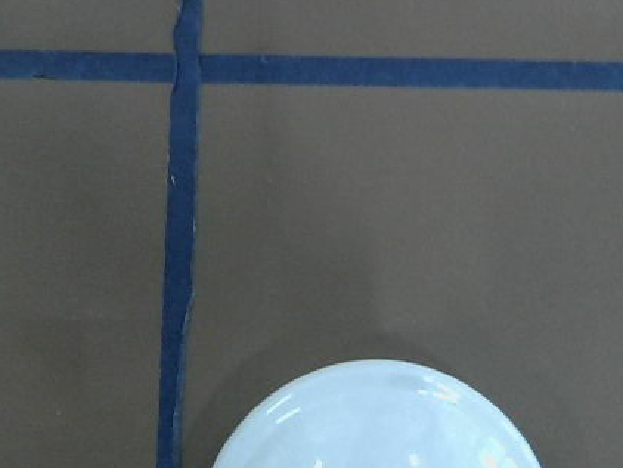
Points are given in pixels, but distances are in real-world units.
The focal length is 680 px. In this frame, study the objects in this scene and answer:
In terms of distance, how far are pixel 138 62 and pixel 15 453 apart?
13.1 cm

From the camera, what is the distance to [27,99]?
0.23 meters

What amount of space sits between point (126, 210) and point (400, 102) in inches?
3.79

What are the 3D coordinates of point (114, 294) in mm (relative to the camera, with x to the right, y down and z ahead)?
(-63, 19, 224)

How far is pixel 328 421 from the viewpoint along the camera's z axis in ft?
0.69

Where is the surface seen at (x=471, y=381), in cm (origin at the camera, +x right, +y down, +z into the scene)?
(5.1, 4.7, 22.0)

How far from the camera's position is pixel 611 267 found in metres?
0.22

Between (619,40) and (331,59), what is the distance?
96 millimetres

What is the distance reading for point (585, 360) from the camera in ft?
0.72

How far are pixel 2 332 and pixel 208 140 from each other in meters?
0.09

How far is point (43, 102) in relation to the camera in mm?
226

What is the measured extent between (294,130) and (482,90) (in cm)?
6.3

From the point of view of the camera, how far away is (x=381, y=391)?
21.1 centimetres

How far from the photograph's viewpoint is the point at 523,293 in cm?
22.0

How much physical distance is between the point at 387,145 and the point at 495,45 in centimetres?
4.9

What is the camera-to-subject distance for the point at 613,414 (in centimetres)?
21.9

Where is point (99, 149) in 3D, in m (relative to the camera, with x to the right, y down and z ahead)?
(-0.069, -0.028, 0.225)

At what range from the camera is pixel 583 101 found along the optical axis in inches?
8.69
